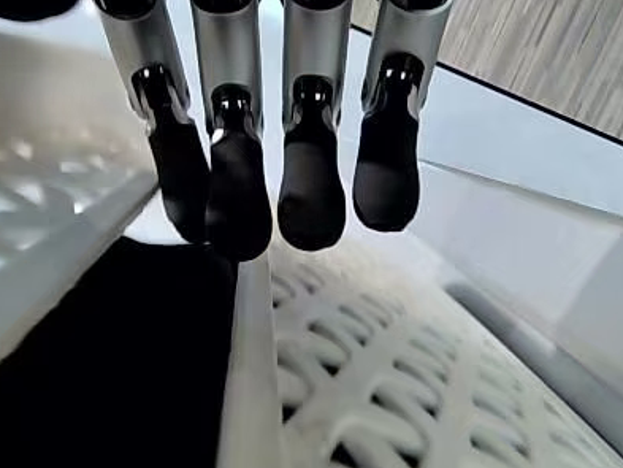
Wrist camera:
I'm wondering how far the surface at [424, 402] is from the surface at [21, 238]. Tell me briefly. Around 7.9 cm.
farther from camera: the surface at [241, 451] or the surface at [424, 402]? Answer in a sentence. The surface at [424, 402] lies farther out.
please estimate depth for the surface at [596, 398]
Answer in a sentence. The surface at [596, 398] sits about 9.3 cm away.
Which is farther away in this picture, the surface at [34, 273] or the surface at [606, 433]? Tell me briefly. Probably the surface at [606, 433].
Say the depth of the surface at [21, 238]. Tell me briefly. Roughly 7.6 cm.
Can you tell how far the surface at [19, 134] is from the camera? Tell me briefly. 14.9 cm from the camera.
